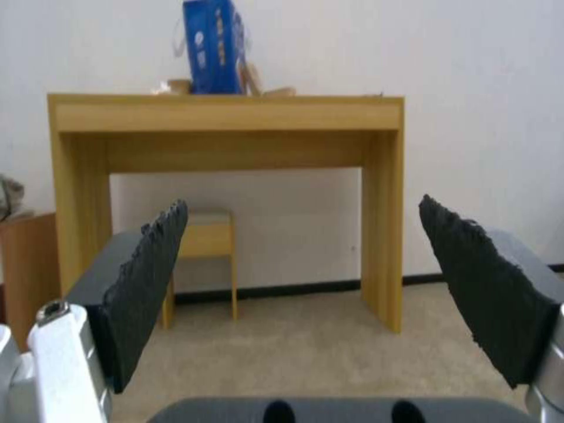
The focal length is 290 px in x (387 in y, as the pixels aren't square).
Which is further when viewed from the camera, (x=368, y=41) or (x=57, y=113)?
(x=368, y=41)

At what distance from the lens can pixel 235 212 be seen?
5.184 ft

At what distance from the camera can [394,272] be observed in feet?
4.071

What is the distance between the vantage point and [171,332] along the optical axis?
4.250 feet

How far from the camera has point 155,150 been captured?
1.402m

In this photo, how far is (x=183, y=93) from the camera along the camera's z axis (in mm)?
1202

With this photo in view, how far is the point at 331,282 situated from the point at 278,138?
696mm

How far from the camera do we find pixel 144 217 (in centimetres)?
151.1

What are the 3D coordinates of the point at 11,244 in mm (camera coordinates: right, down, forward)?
(-977, 93, 1017)

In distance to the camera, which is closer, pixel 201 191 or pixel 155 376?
pixel 155 376

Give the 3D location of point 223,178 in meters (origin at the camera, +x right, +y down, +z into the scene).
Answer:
(-0.328, -0.131, 1.560)

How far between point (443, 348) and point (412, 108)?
0.993 metres

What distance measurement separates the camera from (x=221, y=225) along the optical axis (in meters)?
1.330

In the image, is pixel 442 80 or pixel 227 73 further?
pixel 442 80

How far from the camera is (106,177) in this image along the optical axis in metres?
1.374

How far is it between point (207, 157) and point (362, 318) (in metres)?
0.967

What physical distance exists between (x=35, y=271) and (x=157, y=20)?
40.78 inches

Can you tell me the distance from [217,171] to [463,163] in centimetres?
143.3

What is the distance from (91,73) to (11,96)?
1.278 ft

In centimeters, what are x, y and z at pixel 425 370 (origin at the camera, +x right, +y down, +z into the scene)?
(50.7, 43.2, 102.2)

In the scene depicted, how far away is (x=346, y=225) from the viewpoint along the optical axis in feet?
5.456
